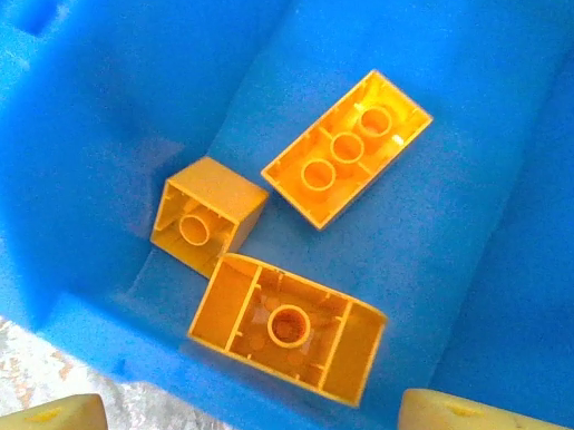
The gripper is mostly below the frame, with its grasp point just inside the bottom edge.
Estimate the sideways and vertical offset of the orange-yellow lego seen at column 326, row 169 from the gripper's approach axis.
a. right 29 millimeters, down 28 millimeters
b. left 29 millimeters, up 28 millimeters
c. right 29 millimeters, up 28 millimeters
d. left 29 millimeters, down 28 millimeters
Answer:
c
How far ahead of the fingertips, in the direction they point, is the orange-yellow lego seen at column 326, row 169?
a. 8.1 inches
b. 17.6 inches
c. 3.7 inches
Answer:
c
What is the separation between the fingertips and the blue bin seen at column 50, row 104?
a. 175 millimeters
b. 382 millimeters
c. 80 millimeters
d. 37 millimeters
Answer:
c
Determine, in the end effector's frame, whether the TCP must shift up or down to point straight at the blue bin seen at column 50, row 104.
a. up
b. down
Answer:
a
